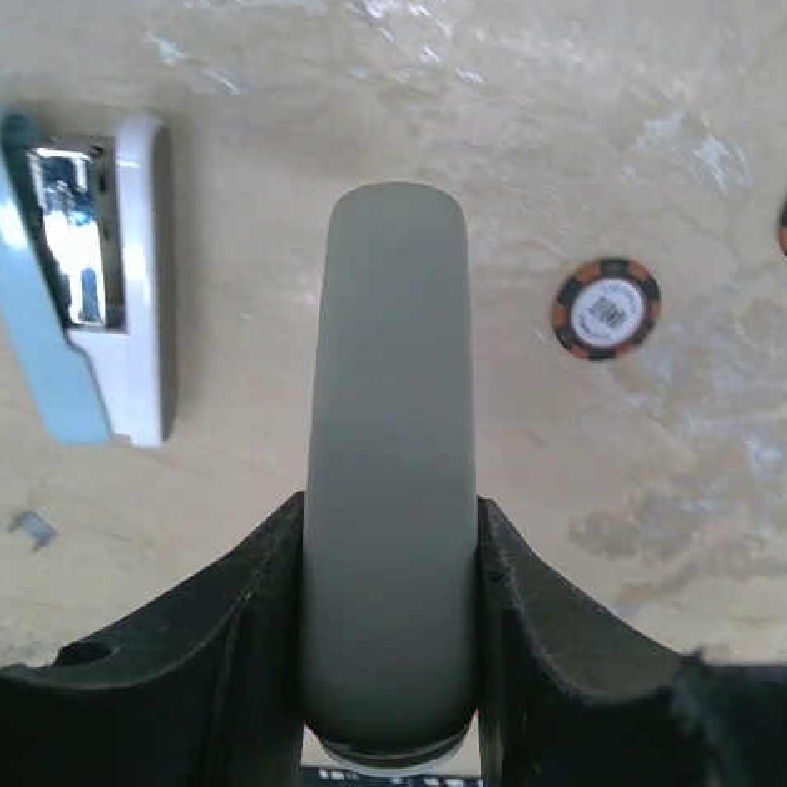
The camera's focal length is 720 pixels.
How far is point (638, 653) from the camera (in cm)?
7.3
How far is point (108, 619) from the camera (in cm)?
30.7
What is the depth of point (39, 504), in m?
0.274
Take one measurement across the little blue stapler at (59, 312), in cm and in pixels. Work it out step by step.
Actual span ≈ 9.3 cm
Edges: (56, 139), (62, 442)
Apparent span = √((62 - 56)² + (442 - 139)²) = 303 px
